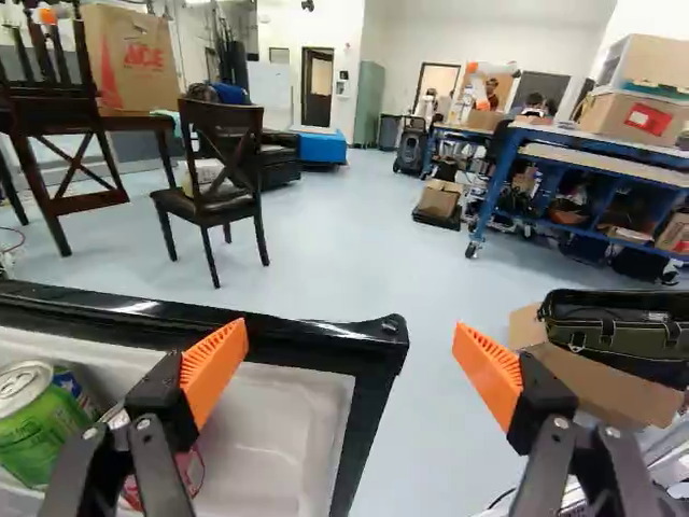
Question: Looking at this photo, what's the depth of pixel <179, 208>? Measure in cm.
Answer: The camera sees pixel <179, 208> at a depth of 133.6 centimetres.

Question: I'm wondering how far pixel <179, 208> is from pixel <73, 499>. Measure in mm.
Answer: Taking depth into account, pixel <73, 499> and pixel <179, 208> are 1565 millimetres apart.

